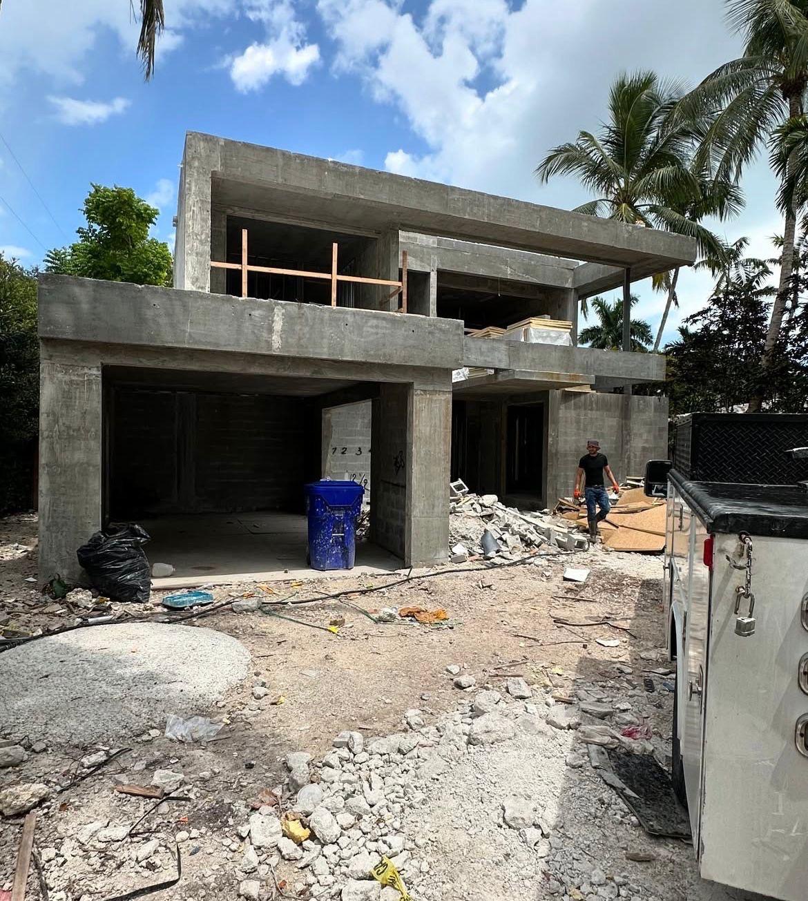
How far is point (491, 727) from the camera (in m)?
4.082
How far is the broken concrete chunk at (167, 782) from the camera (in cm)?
351.2
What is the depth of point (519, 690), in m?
4.844
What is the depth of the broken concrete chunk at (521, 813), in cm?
320.5
